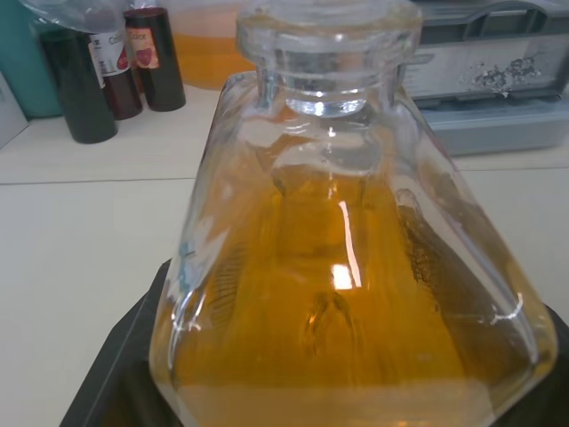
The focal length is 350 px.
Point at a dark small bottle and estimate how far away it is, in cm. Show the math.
Pixel: (148, 49)
Edge pixels: (136, 63), (175, 55)
Size in the image = √((175 - 136)² + (63 - 55)²) = 40 px
Real size ≈ 3.5 cm
Distance = focal length × real size / size in the image = 350 × 3.5 / 40 = 30.6 cm
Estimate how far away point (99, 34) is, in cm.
27.5
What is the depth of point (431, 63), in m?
0.247
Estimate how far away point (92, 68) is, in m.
0.269
